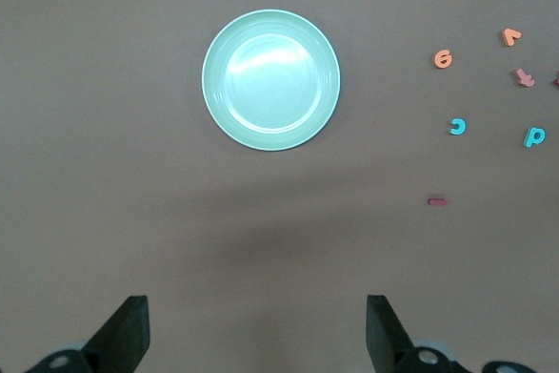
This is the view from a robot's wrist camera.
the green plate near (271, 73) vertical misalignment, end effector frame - Up: 16 cm.
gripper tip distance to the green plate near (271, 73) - 43 cm.
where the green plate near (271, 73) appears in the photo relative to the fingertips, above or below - Above.
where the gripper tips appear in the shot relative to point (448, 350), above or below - Above.
